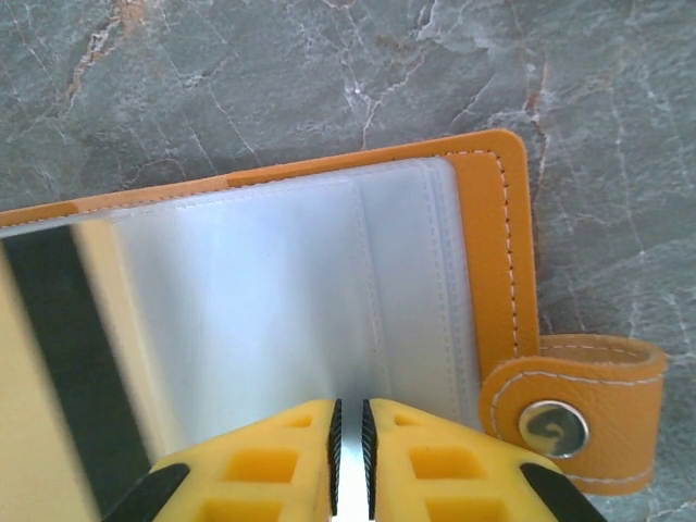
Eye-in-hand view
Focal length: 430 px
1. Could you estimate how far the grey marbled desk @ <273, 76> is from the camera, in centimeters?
8.7 centimeters
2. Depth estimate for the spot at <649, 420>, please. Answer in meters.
0.071 meters
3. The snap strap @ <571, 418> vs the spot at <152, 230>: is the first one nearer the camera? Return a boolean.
True
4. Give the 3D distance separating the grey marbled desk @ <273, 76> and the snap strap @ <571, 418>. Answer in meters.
0.085 meters
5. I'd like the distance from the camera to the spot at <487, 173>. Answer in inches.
2.9 inches
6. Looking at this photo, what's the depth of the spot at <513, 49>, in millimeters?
75 millimeters
